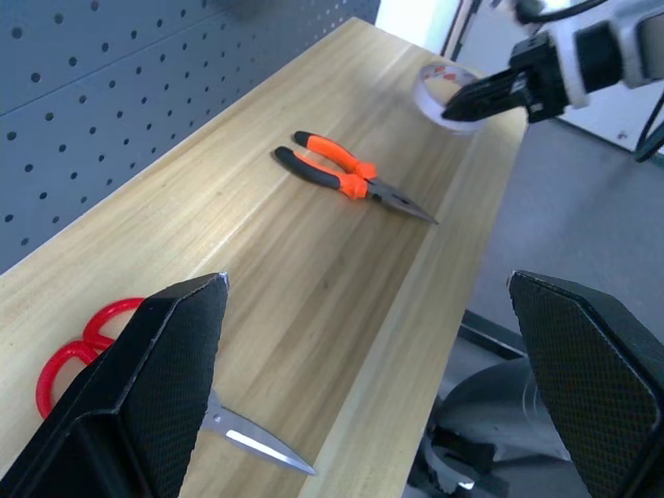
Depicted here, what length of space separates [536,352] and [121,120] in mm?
314

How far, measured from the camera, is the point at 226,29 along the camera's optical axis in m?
0.359

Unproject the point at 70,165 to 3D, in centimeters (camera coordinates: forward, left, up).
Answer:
(27.9, 17.8, 5.9)

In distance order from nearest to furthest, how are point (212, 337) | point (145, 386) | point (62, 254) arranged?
point (145, 386) < point (212, 337) < point (62, 254)

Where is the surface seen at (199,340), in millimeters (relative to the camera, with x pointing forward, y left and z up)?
(84, 27, -19)

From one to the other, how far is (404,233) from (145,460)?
317 mm

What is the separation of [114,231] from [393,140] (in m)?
0.287

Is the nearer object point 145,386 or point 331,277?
point 145,386

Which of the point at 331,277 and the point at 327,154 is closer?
the point at 331,277

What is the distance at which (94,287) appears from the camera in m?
0.279

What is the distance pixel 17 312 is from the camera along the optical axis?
260 millimetres

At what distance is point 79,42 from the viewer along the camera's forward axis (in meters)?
0.241

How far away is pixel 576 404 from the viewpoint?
0.246ft

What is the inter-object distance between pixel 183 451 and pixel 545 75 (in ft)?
1.257

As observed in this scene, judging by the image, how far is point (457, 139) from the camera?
1.523 ft

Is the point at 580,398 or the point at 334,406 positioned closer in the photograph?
the point at 580,398

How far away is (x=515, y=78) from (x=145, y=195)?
13.26 inches

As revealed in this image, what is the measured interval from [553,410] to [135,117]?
1.080ft

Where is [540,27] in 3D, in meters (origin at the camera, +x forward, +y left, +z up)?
(0.325, -0.171, 0.181)

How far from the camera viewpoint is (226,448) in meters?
0.238

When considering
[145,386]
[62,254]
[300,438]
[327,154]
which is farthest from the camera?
[327,154]

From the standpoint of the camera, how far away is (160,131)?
34.4 cm

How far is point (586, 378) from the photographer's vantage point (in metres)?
0.072
